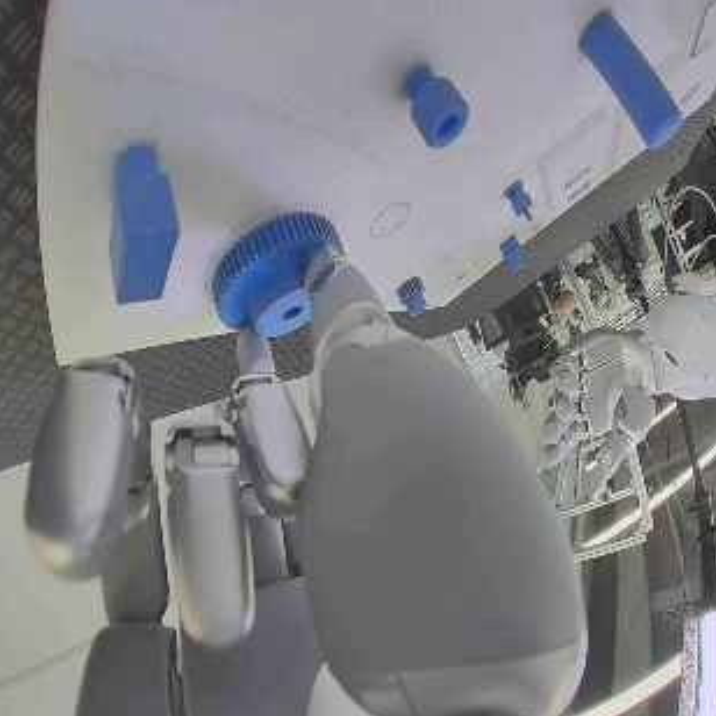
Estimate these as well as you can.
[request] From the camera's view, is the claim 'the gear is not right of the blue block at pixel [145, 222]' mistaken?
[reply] yes
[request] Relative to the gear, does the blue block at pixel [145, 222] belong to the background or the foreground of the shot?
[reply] the foreground
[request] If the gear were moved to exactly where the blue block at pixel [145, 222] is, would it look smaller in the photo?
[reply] no
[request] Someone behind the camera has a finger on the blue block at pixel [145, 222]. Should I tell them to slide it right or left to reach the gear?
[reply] right
